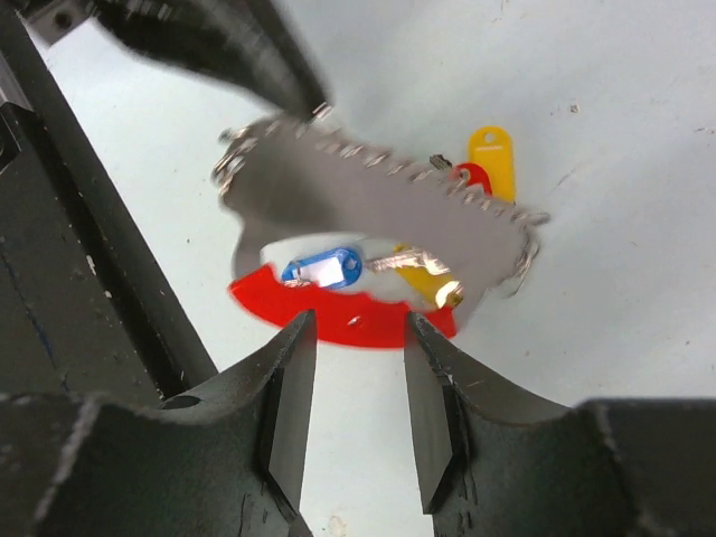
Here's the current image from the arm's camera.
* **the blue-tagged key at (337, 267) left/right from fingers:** Left: 13 millimeters.
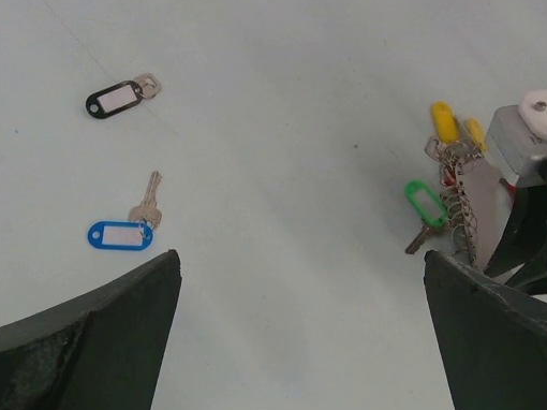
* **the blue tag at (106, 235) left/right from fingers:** Left: 151 millimeters.
